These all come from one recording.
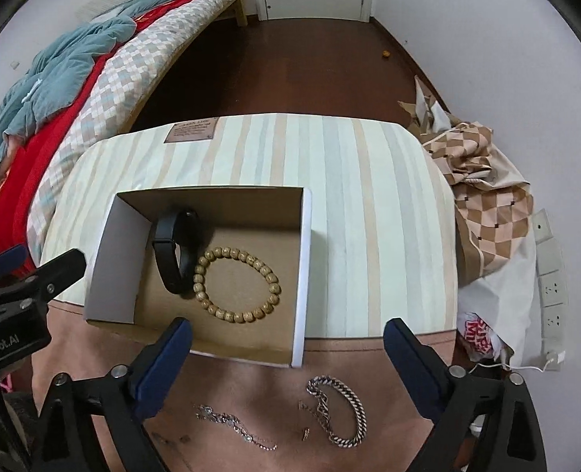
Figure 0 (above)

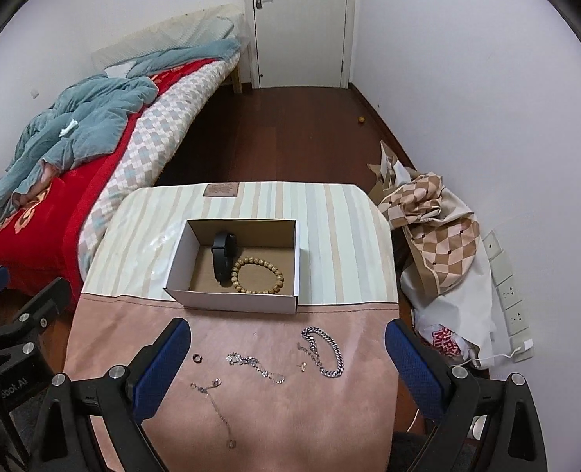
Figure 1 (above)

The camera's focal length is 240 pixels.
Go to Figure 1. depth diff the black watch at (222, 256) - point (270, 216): -4.1 inches
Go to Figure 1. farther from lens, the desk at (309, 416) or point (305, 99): point (305, 99)
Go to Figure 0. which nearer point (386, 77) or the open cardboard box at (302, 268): the open cardboard box at (302, 268)
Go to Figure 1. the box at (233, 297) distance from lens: 11.4 inches
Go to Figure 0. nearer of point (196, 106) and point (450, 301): point (450, 301)
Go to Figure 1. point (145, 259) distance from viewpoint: 15.5 inches
